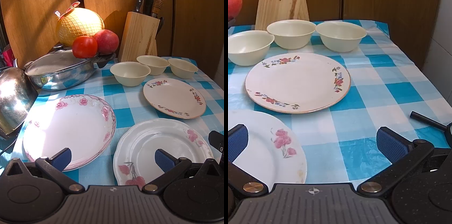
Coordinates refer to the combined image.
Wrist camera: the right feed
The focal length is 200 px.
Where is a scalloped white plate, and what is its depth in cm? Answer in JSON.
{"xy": [261, 142], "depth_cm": 22.7}
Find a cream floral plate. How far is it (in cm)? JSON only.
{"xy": [298, 83], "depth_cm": 33.7}
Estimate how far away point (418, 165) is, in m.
0.064
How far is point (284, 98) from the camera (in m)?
0.297
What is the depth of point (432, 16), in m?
0.614
